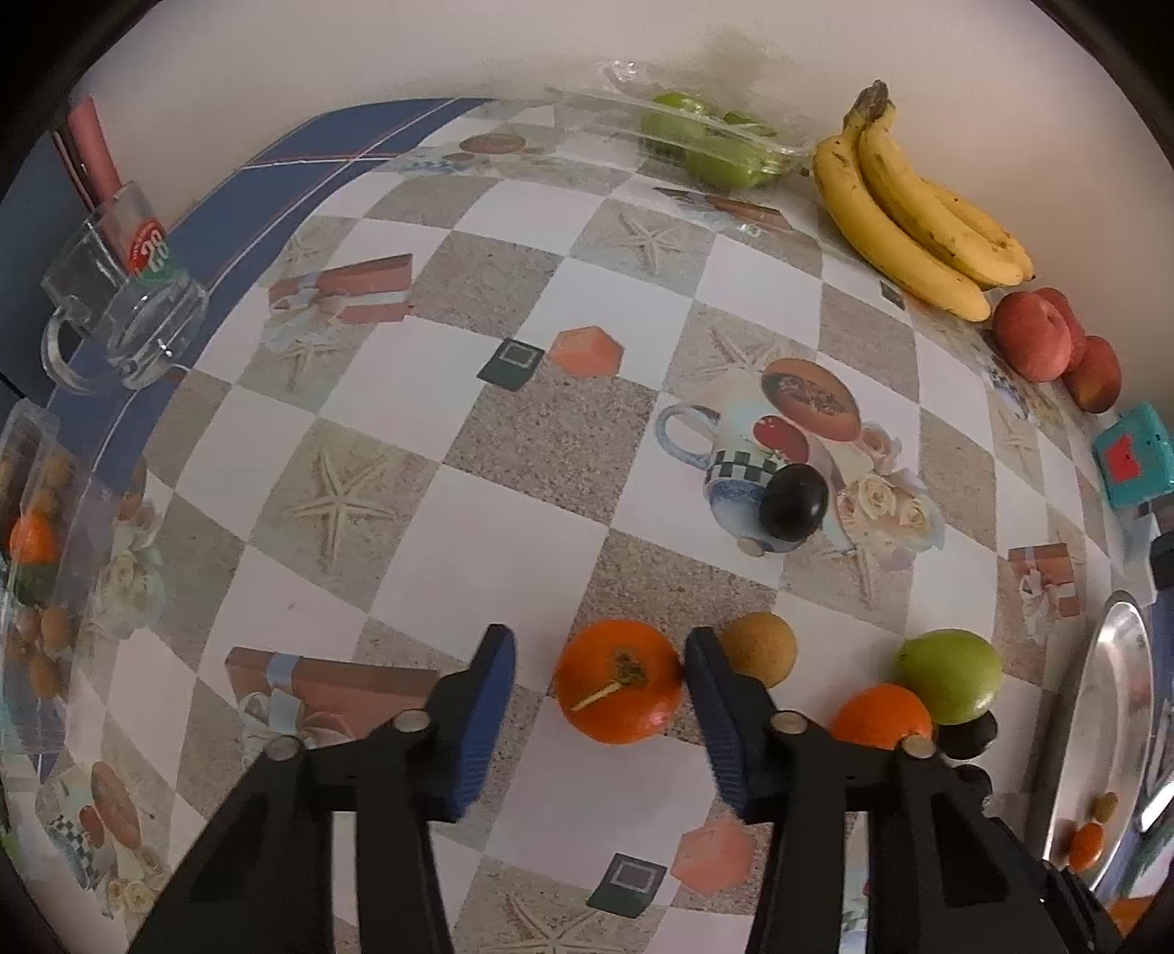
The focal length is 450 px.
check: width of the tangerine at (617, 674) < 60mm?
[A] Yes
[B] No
A
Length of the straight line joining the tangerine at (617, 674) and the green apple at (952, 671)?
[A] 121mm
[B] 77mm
A
